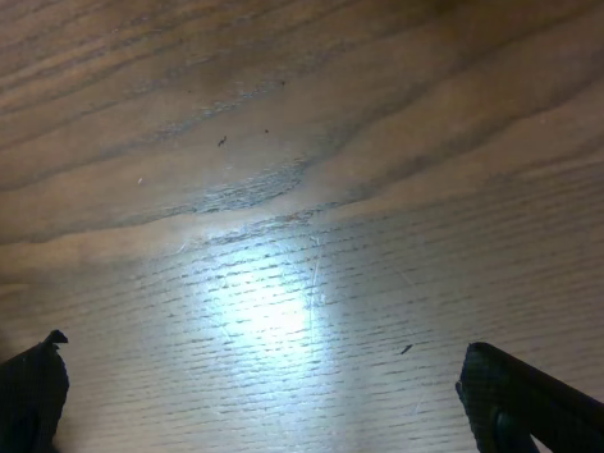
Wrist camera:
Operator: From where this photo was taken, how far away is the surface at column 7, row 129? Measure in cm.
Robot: That's 15.6 cm.
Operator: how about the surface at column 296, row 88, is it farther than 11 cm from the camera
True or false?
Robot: True.
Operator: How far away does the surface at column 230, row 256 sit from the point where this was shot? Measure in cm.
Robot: Around 17.4 cm.
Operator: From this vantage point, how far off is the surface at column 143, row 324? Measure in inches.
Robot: About 7.5 in.
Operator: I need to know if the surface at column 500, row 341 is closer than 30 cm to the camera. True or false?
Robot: True.
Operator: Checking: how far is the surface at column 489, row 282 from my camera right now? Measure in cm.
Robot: 17.4 cm.
